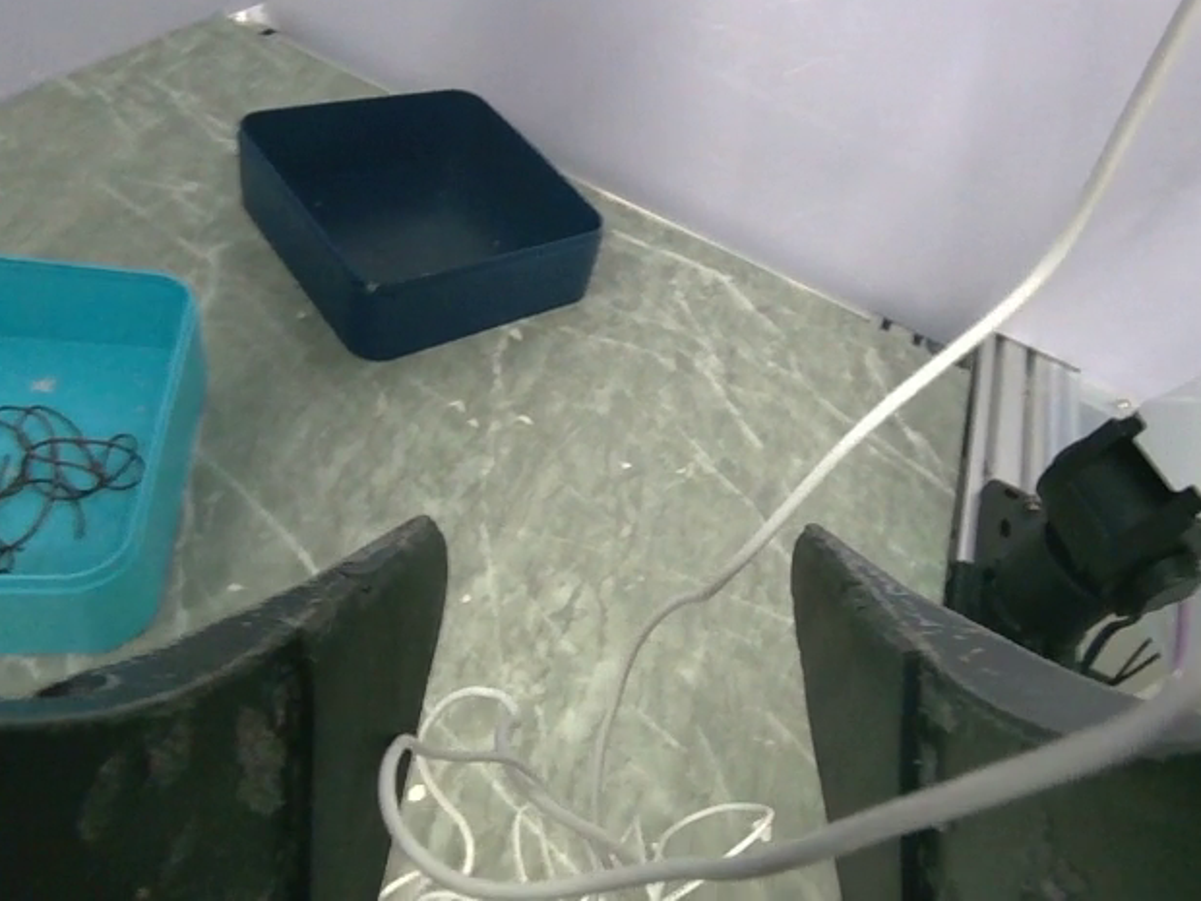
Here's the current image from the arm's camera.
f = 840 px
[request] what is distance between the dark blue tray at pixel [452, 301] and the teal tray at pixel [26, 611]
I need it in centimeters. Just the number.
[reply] 27.0
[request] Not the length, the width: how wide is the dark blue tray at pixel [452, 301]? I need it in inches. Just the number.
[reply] 8.3
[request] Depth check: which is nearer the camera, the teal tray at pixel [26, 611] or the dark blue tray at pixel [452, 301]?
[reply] teal tray
